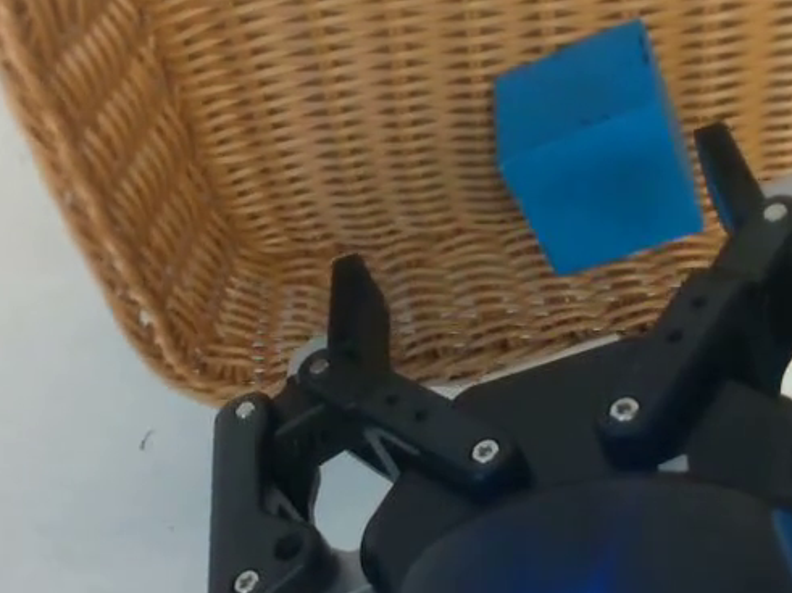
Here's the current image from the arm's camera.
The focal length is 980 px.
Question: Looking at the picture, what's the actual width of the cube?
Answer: 2.1 inches.

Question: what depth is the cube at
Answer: 11.4 inches.

